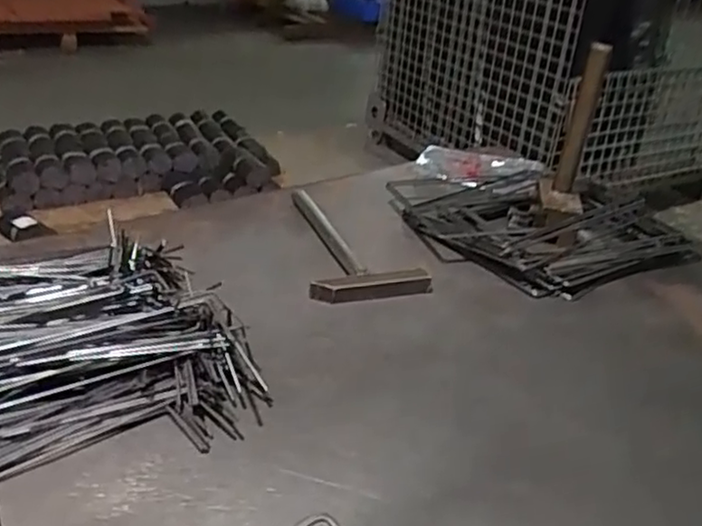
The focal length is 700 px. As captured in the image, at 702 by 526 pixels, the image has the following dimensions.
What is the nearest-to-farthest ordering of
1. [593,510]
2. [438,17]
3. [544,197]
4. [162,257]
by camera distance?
1. [593,510]
2. [162,257]
3. [544,197]
4. [438,17]

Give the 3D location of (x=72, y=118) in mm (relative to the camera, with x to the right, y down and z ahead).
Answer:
(-961, -499, 2405)

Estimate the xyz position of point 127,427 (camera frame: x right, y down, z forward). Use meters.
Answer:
(-0.171, 0.126, 0.532)

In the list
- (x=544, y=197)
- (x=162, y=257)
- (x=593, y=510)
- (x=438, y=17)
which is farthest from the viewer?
(x=438, y=17)

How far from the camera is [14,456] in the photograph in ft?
1.616

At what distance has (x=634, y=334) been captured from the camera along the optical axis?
0.666 metres

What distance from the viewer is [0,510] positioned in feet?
1.530

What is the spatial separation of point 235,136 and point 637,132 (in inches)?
49.93

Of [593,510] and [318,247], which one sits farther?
[318,247]

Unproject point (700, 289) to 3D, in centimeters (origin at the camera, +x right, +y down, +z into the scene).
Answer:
(38.3, 2.9, 76.2)

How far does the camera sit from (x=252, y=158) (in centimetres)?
215.0

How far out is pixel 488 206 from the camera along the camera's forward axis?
34.81 inches

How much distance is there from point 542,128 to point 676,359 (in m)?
1.451

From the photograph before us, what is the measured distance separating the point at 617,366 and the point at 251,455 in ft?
1.113

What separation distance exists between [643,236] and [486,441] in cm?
38.6

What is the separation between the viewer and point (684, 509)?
509 millimetres

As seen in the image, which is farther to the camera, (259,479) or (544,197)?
(544,197)

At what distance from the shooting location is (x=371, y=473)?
504mm

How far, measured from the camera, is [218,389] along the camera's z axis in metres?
0.557

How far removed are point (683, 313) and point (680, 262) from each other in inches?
4.79

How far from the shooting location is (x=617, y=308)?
710mm

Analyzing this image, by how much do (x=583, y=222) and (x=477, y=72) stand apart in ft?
4.757

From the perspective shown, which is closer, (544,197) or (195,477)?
(195,477)
